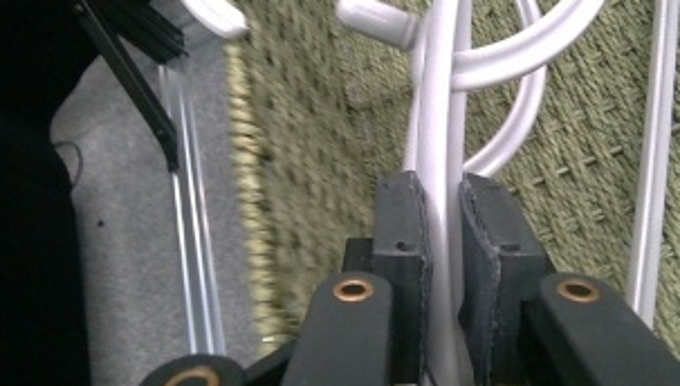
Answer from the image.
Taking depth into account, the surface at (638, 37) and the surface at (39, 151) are 125 cm apart.
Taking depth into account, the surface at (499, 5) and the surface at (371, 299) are 23 cm apart.
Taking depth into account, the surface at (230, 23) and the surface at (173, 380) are 11 cm apart.
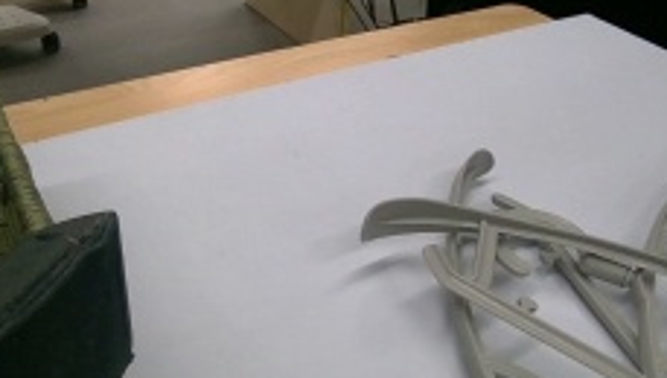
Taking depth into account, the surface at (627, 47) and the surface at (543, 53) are 10 cm apart.
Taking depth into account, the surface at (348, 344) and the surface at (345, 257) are 6 cm apart.
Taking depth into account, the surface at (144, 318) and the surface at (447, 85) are 34 cm apart.
